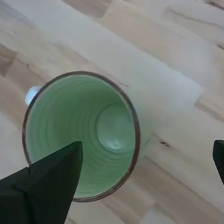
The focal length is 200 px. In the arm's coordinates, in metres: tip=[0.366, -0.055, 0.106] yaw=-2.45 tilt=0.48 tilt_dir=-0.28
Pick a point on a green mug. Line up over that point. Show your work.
Green mug: pixel (81, 134)
Where the gripper would land: (168, 133)
Offset right in the picture ~ -0.085 m
Offset up in the picture ~ -0.001 m
Picture right, in the arm's axes = (cos(yaw), sin(yaw)) = (cos(-2.45), sin(-2.45)) = (-0.770, -0.638)
Picture up, in the arm's axes = (-sin(yaw), cos(yaw)) = (0.638, -0.770)
Move = offset right * picture right + offset up * picture up = -0.085 * (-0.770, -0.638) + (-0.001) * (0.638, -0.770) = (0.065, 0.055) m
Target = tip + move = (0.366, -0.055) + (0.065, 0.055) = (0.431, 0.000) m
Distance to move = sqrt(0.065**2 + 0.055**2) = 0.085 m
Lined up before moving (within 0.02 m)? 0.085 >= 0.02, so no
